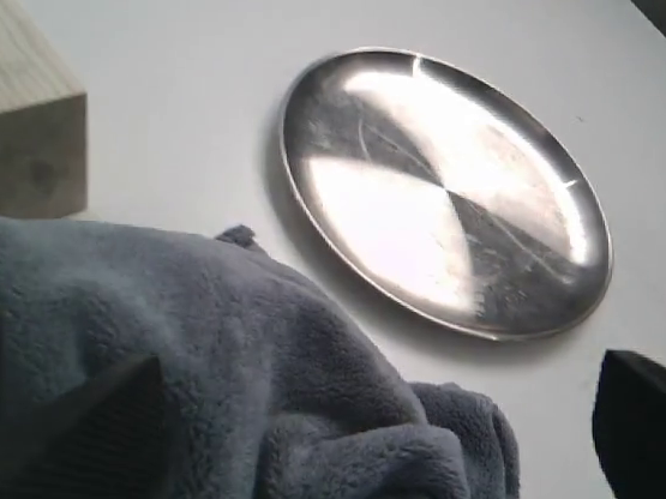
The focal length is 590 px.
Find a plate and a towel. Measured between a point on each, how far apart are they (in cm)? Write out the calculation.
Plate: at (443, 186), depth ≈ 43.9 cm
Towel: at (258, 408), depth ≈ 19.2 cm
Difference in the image plane ≈ 13.6 cm
Depth difference = 43.9 − 19.2 = 24.7 cm
Straight-line distance = √(difference in the image plane² + depth difference²) = √(13.6² + 24.7²) = 28.2 cm
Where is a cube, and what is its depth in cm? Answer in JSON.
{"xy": [31, 132], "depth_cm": 24.8}
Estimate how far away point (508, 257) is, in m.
0.422
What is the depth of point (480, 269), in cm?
40.4
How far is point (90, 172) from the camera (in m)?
0.332
